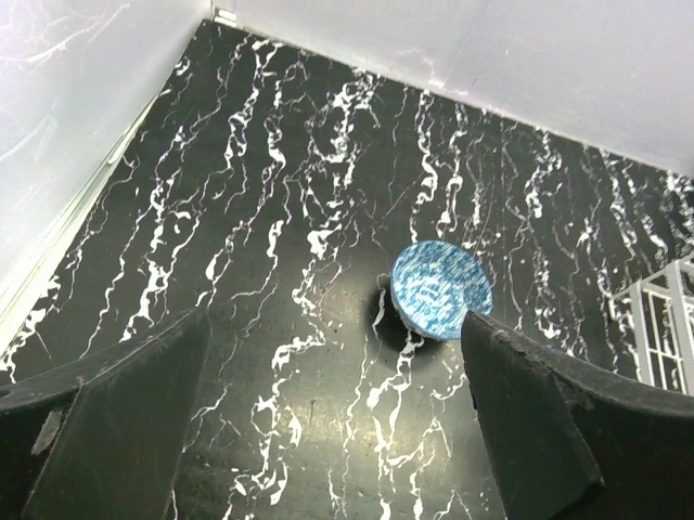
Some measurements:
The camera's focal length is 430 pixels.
Measure how much further back pixel (448, 87) is relative to pixel (303, 428). Reply in plain English. About 29.3 centimetres further away.
Seen from the camera, which is farther off, pixel (156, 113) or pixel (424, 427)? Reply in plain English. Pixel (156, 113) is further.
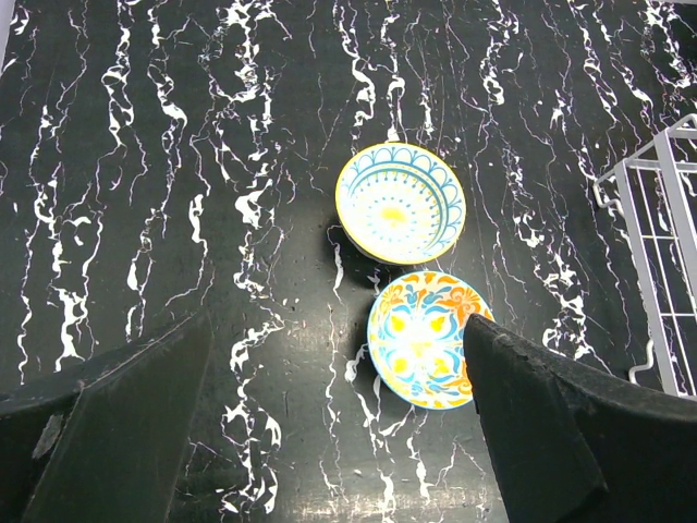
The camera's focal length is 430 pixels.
Seen from the camera, which is farther off, pixel (99, 145) or pixel (579, 27)? Reply in plain English. Pixel (579, 27) is further.
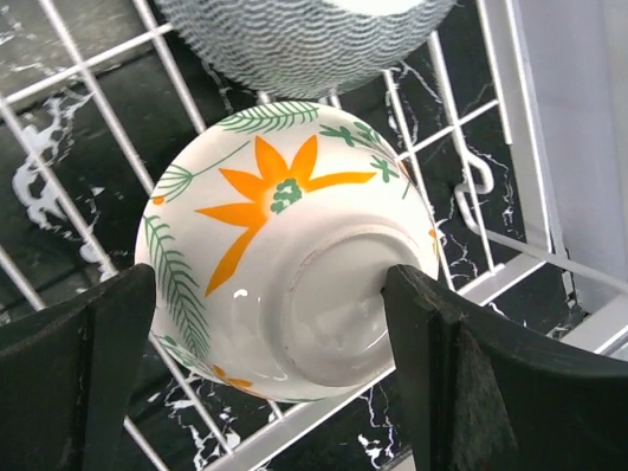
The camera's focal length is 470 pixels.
Seen from the camera, which is farther off, pixel (183, 69) or pixel (401, 446)? Reply in plain English. Pixel (401, 446) is further.
